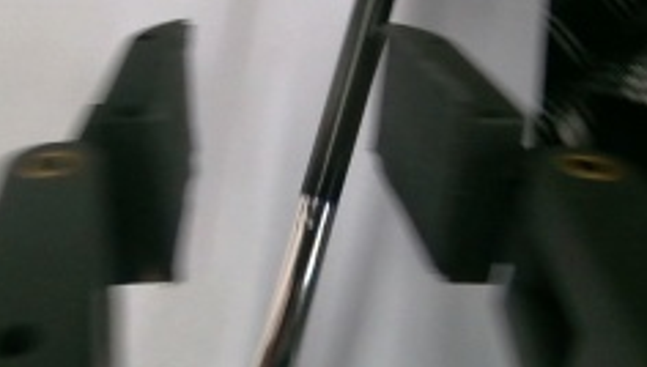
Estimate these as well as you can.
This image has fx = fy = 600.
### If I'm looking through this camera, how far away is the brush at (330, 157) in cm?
11.1 centimetres

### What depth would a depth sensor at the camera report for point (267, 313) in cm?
15.5 centimetres

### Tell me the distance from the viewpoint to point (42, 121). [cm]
16.1 centimetres

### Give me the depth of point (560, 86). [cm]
22.8 centimetres

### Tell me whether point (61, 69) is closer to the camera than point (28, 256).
No

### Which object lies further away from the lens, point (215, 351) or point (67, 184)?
Point (215, 351)

